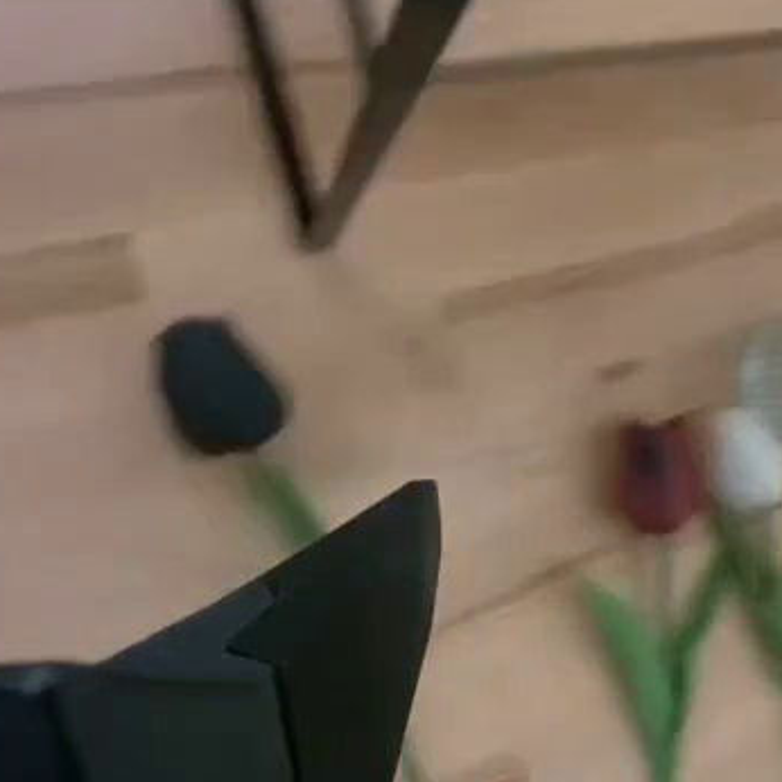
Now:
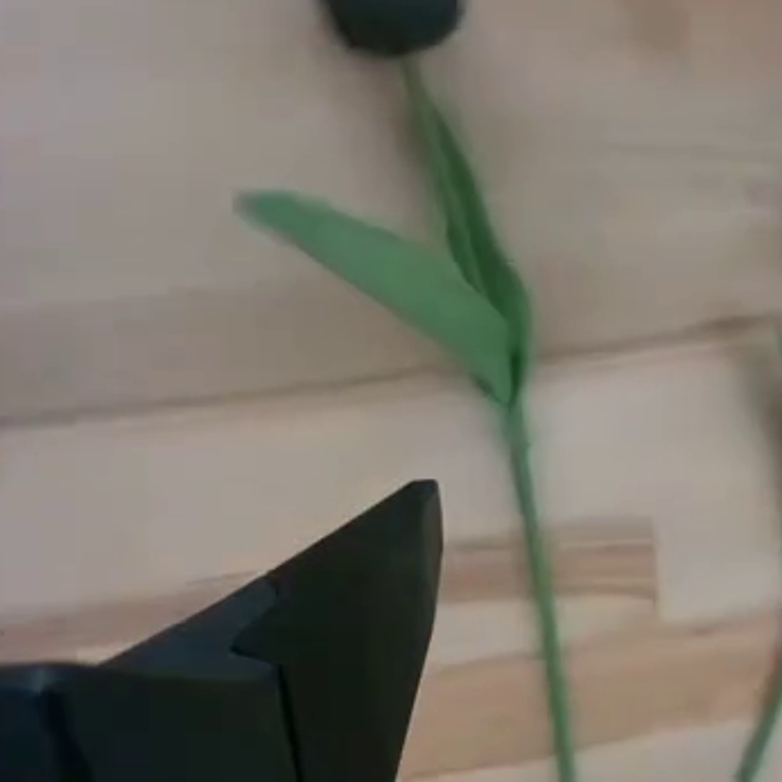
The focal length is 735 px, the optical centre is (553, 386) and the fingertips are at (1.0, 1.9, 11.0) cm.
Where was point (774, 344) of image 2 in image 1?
[581, 582]
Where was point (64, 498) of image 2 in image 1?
out of view
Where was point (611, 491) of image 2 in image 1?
[481, 738]
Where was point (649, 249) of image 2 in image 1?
[470, 534]
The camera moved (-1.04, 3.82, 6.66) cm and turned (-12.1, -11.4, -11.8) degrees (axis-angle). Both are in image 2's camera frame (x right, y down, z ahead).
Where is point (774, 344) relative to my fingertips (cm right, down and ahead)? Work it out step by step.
In image 1: (581, 582)
Lens distortion: small
With the camera's turn undone = (581, 582) rotated by (12.1, 11.4, 11.8) degrees = (702, 442)
Shift in y = 442 − 344 = 98 px
Pixels from centre = 442 − 386 = 56 px
Depth = (focal length × move down − pixels from centre × move ahead) / shift = (735 × 3.82 − 56 × 6.66) / 98 = (2807.7 − 372.96) / 98 = 2434.74 / 98 = 24.8 cm
Right of the camera = (x − centre x) × depth / focal length = (774 − 553) × 24.8 / 735 = 7.5 cm
Down from the camera = (y − centre y) × depth / focal length = (344 − 386) × 24.8 / 735 = -1.4 cm
From the fingertips = (right, down, depth) − fingertips = (7.5, -1.4, 24.8) − (1.0, 1.9, 11.0) = (6.5, -3.3, 13.8) cm
Is that point where the fingertips would close? no
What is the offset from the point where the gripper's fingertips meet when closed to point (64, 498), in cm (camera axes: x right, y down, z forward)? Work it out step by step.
In image 1: out of view, so can't triangulate
Estimated depth ≈ 20.7 cm
Right of the camera ≈ -14.0 cm
Down from the camera ≈ 3.2 cm
From the fingertips = (right, down, depth) − fingertips = (-14.0, 3.2, 20.7) − (1.0, 1.9, 11.0) = (-15.0, 1.3, 9.7) cm
Is that point where the fingertips would close? no
